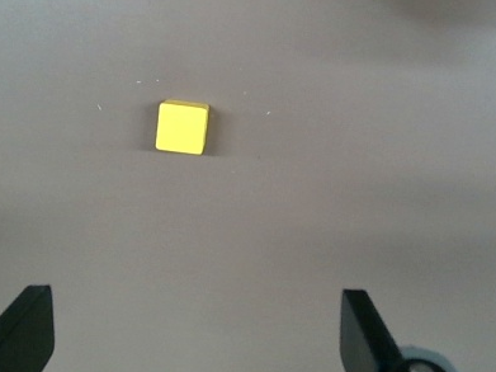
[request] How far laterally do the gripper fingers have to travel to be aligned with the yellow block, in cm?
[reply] Left by 4.0cm
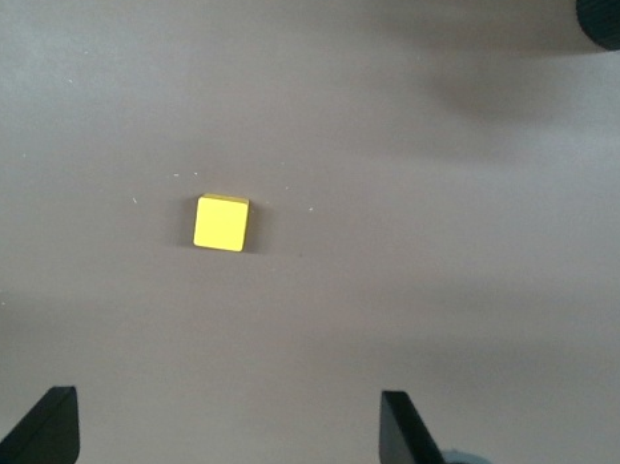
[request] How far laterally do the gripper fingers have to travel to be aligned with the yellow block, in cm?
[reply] Left by 3.2cm
